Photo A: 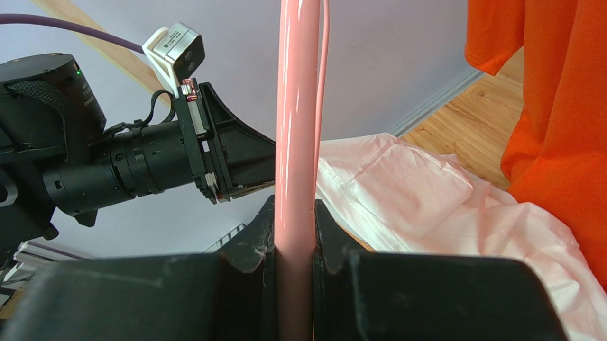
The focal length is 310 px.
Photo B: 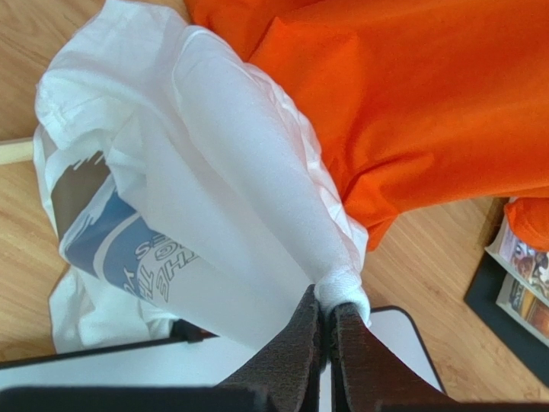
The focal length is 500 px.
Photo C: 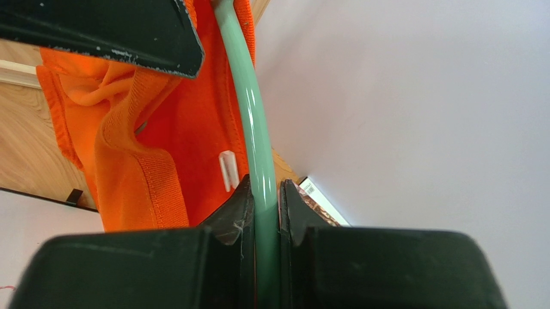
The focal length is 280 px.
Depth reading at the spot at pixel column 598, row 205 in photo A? 338 mm
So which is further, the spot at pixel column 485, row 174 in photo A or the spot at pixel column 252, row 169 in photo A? The spot at pixel column 485, row 174 in photo A
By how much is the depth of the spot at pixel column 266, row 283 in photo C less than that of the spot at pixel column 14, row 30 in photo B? 283 mm
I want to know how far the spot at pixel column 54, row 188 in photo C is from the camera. 409 mm
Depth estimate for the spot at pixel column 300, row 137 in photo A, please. 89 mm
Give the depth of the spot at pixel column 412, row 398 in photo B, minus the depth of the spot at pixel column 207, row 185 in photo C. -109 mm
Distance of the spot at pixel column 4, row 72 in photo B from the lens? 375 mm
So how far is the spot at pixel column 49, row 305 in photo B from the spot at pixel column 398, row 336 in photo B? 337 mm
